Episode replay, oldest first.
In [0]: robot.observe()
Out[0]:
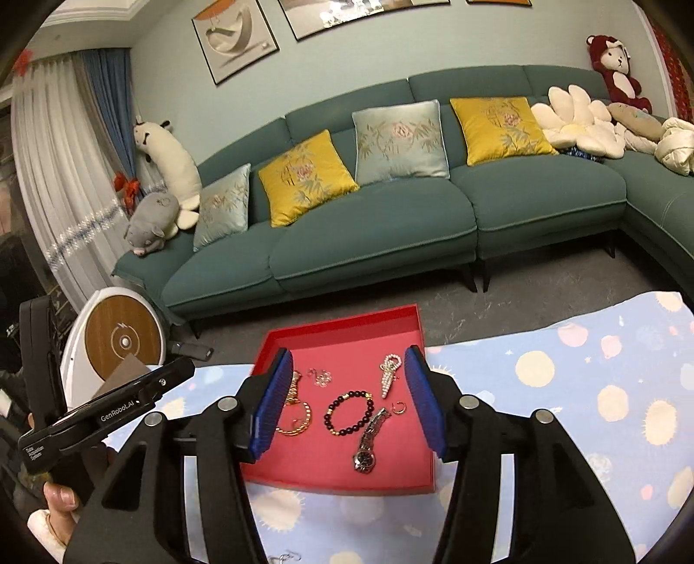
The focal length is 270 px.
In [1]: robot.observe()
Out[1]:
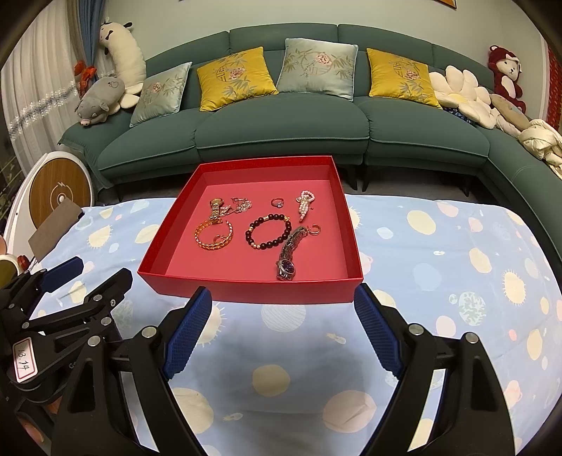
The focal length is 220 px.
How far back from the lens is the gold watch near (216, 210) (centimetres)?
32.9cm.
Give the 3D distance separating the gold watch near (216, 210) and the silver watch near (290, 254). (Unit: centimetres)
14.4cm.
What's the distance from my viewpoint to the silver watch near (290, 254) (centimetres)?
26.3cm.
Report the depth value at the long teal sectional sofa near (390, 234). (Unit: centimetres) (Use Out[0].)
78.5cm.
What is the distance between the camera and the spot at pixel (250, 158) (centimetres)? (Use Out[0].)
136.4cm.
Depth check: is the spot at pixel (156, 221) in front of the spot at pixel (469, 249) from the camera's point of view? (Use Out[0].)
No.
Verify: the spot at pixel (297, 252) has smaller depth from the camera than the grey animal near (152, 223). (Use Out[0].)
Yes.
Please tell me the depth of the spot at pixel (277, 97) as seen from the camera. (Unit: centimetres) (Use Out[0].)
126.4cm.
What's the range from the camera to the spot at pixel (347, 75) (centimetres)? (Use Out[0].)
114.8cm.
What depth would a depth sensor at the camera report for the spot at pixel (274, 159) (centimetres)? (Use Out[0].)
125.9cm.
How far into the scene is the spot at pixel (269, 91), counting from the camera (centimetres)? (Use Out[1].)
97.1cm.
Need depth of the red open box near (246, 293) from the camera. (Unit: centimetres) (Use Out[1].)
20.5cm.
